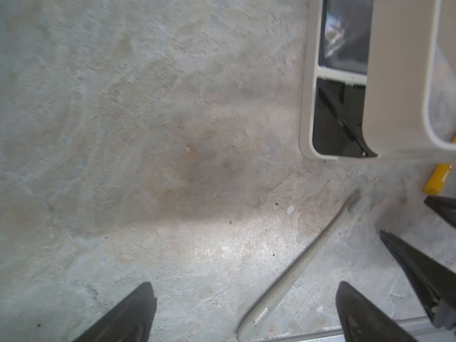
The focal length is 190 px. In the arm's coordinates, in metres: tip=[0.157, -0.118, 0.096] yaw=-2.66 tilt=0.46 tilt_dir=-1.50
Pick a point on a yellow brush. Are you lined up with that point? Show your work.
Yellow brush: pixel (435, 184)
Where the gripper would land: (228, 231)
Error right in the picture ≈ 0.229 m
Error up in the picture ≈ 0.039 m
Picture right, in the arm's axes = (cos(yaw), sin(yaw)) = (cos(-2.66), sin(-2.66)) = (-0.886, -0.463)
Picture up, in the arm's axes = (-sin(yaw), cos(yaw)) = (0.463, -0.886)
Move = error right * picture right + error up * picture up = 0.229 * (-0.886, -0.463) + 0.039 * (0.463, -0.886) = (-0.185, -0.141) m
Goal = tip + move = (0.157, -0.118) + (-0.185, -0.141) = (-0.028, -0.259) m
Length of the move = sqrt((-0.185)^2 + (-0.141)^2) = 0.233 m
Lined up (within 0.02 m)? 0.233 >= 0.02, so no
